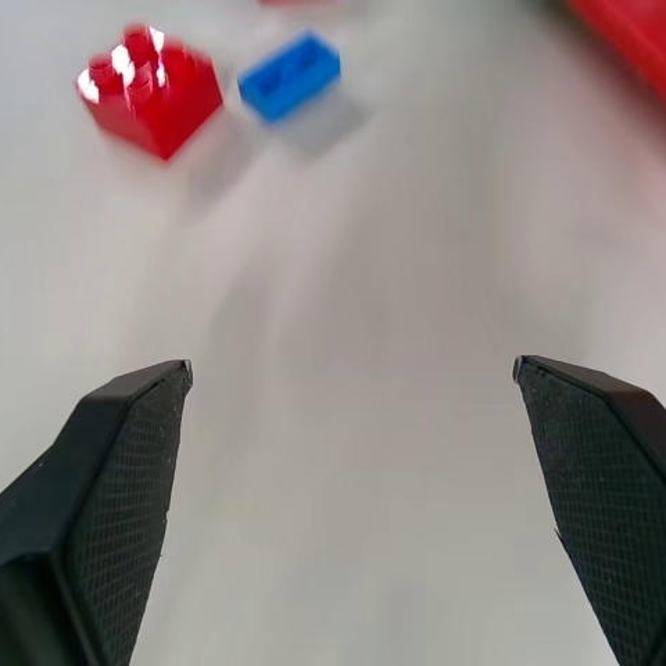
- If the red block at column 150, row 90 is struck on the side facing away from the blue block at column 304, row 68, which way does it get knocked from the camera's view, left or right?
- right
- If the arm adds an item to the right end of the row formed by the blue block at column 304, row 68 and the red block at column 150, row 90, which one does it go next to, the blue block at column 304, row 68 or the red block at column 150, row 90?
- the blue block
